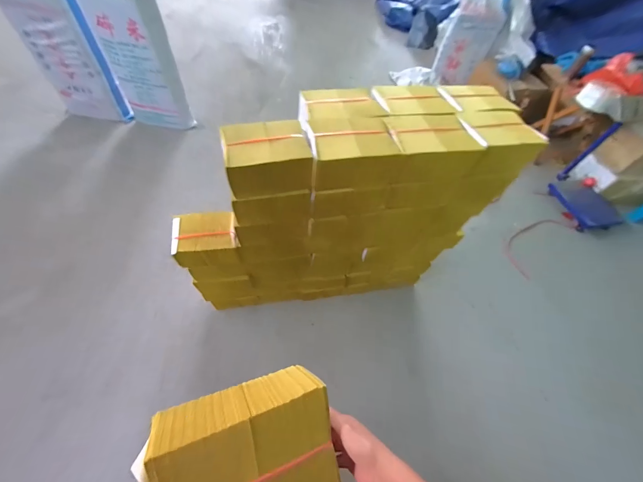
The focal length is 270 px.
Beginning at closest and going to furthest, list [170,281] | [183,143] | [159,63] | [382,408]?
[382,408] → [170,281] → [159,63] → [183,143]

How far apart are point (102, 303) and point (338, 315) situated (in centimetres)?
113.8

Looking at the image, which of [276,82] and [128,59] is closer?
[128,59]

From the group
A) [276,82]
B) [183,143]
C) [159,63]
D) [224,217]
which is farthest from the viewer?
[276,82]

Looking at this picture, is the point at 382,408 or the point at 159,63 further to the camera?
the point at 159,63

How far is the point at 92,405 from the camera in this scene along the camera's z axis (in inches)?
42.83

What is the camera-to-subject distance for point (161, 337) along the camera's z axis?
1.27m

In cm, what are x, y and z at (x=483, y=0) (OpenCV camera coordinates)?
(122.3, -181.3, 204.5)

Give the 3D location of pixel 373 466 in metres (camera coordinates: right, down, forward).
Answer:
(0.070, 0.304, 0.366)

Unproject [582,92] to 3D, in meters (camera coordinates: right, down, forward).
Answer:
(1.508, -0.855, 1.567)

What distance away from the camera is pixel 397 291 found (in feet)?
4.41

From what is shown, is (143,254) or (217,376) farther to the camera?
(143,254)

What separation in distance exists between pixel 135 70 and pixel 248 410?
2.27m

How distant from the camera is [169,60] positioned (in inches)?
68.19

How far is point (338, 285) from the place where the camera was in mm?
1302

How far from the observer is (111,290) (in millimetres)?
1330

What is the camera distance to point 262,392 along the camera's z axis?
16.06 inches

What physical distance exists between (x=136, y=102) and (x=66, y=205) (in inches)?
35.73

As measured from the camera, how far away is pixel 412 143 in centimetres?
73.5

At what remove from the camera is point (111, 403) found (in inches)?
43.60

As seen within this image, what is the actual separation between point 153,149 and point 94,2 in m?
0.79

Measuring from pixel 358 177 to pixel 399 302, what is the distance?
31.49 inches

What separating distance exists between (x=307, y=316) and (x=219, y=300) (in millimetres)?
428
